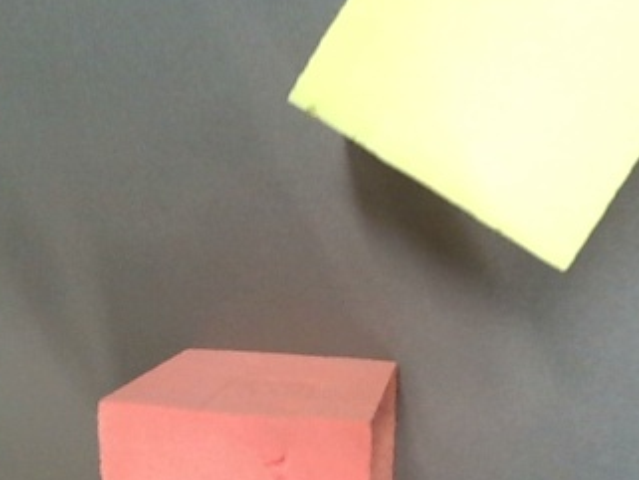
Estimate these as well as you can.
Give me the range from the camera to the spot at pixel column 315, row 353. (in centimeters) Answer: In camera coordinates, the spot at pixel column 315, row 353 has a depth of 21.9 cm.
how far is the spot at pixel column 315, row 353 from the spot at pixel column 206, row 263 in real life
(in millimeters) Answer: The actual distance between the spot at pixel column 206, row 263 and the spot at pixel column 315, row 353 is close to 41 mm.
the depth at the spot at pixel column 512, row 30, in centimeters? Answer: The spot at pixel column 512, row 30 has a depth from the camera of 14.6 cm.
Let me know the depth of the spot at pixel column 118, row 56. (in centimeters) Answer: The spot at pixel column 118, row 56 lies at roughly 22.6 cm from the camera.
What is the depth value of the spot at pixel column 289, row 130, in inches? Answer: Measured from the camera, the spot at pixel column 289, row 130 is 8.5 in away.
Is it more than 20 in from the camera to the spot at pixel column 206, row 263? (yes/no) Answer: no
